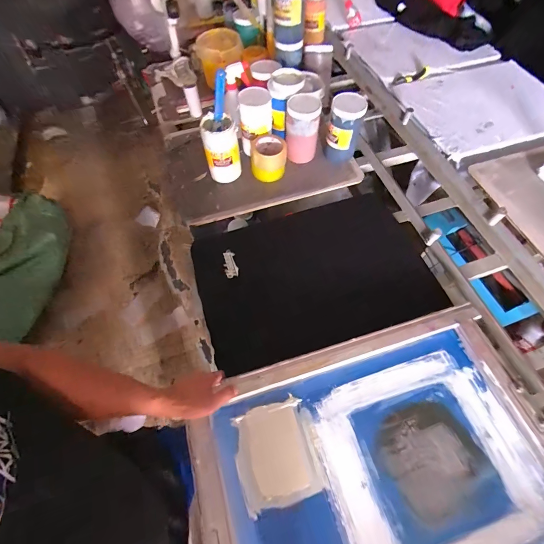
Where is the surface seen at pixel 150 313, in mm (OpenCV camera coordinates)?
(-645, 219, 1599)

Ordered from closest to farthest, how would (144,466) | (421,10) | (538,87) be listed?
1. (144,466)
2. (538,87)
3. (421,10)

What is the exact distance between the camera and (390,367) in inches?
24.92

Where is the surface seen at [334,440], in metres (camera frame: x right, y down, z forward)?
(0.116, 0.315, 0.561)

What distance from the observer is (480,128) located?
1031 millimetres

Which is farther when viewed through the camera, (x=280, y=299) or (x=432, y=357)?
(x=280, y=299)

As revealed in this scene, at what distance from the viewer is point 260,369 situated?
1.981ft

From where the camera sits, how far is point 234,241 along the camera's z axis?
2.732 feet

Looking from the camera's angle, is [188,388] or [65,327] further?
[65,327]

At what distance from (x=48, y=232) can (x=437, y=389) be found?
1759mm

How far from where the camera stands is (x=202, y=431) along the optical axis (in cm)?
55.7

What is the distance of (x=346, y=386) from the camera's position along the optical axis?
0.61m

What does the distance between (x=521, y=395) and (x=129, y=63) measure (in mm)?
2727

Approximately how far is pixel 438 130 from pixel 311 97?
49.6 cm

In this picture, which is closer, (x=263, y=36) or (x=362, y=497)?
(x=362, y=497)

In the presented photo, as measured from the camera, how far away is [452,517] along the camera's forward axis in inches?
19.61

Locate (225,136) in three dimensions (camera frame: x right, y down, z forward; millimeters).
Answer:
(-121, -355, 782)

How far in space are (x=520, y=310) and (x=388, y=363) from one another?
0.74 meters

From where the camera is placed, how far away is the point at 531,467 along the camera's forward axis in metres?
0.54

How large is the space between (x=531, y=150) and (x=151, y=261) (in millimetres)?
1751

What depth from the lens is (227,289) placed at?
2.965 feet

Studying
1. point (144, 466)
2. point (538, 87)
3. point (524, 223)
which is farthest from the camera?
point (538, 87)

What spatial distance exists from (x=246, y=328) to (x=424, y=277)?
574 millimetres
